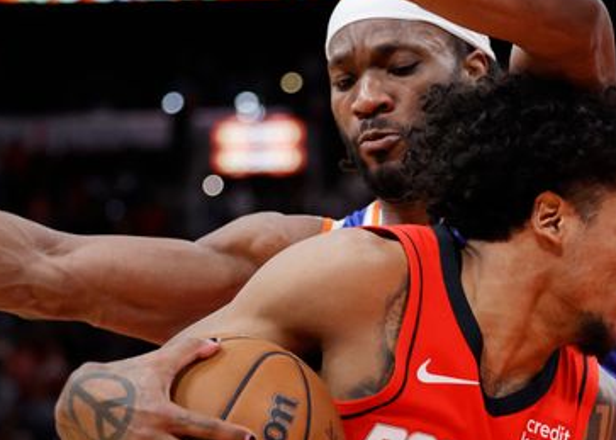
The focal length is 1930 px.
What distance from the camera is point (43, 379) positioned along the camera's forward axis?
18940 mm

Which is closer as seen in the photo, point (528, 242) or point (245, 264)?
point (528, 242)

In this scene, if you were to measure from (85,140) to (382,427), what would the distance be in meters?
20.1

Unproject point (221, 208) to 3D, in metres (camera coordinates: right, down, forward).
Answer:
(-0.97, -0.13, 21.53)

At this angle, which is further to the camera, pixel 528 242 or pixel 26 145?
pixel 26 145

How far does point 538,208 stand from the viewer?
3.34 m

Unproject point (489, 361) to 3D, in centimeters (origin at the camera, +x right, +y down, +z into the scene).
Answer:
(30, 24, 323)

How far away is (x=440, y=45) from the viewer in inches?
169

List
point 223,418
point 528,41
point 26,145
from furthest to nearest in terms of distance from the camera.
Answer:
1. point 26,145
2. point 528,41
3. point 223,418

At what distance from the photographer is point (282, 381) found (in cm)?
292

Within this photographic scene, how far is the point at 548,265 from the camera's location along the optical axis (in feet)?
10.9

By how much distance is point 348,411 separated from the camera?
309 centimetres

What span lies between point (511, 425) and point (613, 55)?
86 cm

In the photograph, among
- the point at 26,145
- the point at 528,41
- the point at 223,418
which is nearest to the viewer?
the point at 223,418

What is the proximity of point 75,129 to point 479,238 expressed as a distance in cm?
1993

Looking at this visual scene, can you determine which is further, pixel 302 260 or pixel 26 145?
pixel 26 145

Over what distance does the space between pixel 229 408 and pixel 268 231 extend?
1.15 m

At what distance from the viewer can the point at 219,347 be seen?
2964 millimetres

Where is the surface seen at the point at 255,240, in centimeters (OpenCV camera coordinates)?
(-11, 4, 399)

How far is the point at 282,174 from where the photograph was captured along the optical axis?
21.2 meters

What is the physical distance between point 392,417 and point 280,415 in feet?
0.91

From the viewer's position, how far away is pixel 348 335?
3118 millimetres

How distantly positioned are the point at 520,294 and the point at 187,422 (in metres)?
0.72
